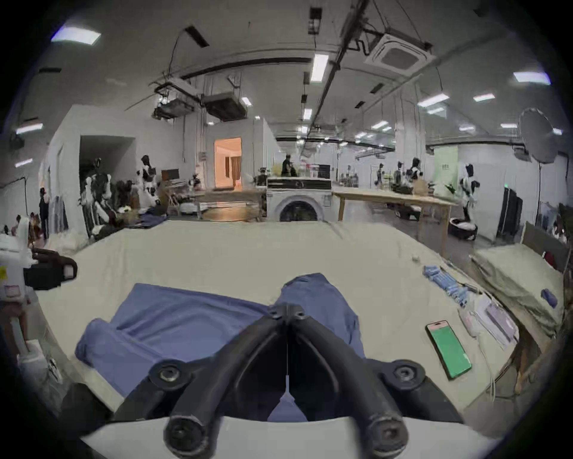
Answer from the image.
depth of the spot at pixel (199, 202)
1.76 m from the camera.

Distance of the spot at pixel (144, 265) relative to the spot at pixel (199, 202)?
~1.41 m

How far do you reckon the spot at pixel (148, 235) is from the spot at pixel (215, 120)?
Just about 6.56 m.

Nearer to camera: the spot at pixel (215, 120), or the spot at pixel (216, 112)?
The spot at pixel (216, 112) is closer.

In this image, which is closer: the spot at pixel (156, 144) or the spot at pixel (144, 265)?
It looks like the spot at pixel (144, 265) is nearer.

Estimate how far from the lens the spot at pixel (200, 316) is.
It's 0.32 m away.

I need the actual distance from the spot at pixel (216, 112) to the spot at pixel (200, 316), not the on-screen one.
It's about 6.20 m.

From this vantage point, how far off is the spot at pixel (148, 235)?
Depth: 0.80 m.

